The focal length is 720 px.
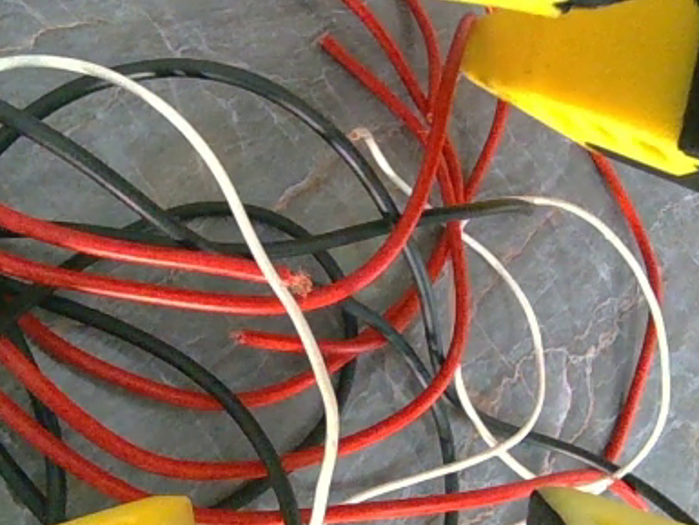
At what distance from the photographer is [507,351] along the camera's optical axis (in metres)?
0.189

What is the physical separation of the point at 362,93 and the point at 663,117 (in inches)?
3.18

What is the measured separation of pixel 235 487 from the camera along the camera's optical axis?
14.7 centimetres

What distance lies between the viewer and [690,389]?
220 millimetres

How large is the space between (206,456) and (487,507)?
7.3cm

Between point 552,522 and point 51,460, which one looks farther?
point 51,460

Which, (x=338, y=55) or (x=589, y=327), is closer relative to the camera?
(x=338, y=55)

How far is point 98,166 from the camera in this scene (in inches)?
4.35

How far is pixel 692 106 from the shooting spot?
0.124m

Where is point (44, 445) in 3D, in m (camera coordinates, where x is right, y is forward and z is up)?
(-0.052, 0.122, -0.031)

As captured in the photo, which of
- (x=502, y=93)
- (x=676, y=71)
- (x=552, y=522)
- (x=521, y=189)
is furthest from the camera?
(x=521, y=189)

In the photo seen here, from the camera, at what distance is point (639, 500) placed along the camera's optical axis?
0.178 meters

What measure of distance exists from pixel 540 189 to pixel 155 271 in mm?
116

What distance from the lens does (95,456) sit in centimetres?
13.5

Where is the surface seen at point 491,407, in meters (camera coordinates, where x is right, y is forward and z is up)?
(0.036, 0.183, -0.037)

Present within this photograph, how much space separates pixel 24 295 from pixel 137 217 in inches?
1.33

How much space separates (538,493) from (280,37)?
130mm

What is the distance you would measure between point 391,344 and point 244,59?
76 millimetres

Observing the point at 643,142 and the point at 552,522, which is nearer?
the point at 552,522

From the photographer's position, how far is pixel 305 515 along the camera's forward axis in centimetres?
14.5

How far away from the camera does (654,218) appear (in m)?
0.231

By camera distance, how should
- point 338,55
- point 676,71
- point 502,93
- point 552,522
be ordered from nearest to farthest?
point 552,522 → point 676,71 → point 502,93 → point 338,55

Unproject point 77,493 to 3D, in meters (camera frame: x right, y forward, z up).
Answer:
(-0.051, 0.133, -0.043)
